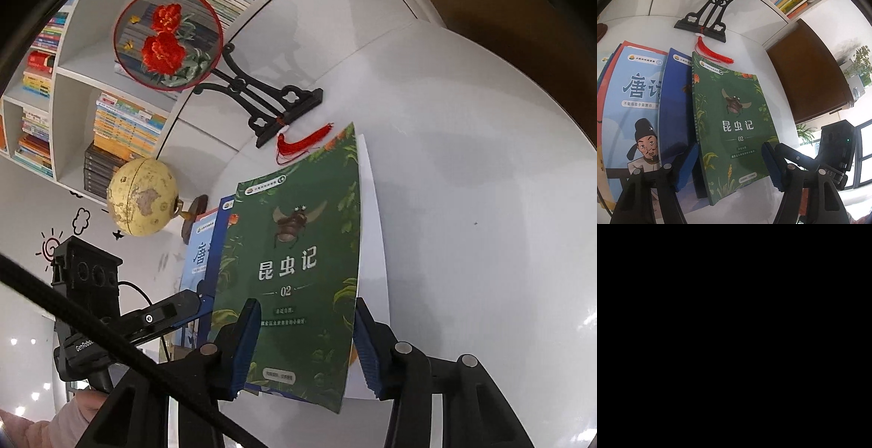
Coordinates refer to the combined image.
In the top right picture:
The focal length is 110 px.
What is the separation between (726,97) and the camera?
0.178 m

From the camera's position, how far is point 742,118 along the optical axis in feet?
0.590

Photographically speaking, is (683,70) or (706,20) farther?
(706,20)

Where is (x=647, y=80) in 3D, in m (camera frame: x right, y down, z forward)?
(-0.106, -0.039, 0.104)

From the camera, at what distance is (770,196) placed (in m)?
0.202

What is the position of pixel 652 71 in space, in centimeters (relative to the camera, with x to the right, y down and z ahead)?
(-10.4, -5.3, 11.2)

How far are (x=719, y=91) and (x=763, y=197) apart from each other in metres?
0.236

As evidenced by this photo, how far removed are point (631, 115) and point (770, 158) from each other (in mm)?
142

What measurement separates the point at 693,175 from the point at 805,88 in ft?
1.387

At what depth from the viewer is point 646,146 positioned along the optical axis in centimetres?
8.6

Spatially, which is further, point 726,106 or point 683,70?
point 726,106

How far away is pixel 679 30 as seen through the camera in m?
0.213

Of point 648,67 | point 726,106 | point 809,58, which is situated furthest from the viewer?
point 809,58

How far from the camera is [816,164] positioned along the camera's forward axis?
0.375ft

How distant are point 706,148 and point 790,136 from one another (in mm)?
290

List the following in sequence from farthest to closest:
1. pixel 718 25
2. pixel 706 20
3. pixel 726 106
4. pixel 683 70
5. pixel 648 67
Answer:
pixel 718 25
pixel 706 20
pixel 726 106
pixel 683 70
pixel 648 67

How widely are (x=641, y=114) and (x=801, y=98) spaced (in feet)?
1.466

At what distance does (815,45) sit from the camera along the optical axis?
287mm

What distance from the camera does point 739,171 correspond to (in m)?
0.145

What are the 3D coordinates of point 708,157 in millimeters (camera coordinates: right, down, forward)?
(-30, 52, 119)

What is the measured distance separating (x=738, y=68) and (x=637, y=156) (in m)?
0.280

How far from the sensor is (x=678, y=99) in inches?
4.94

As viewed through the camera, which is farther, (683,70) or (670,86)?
(683,70)
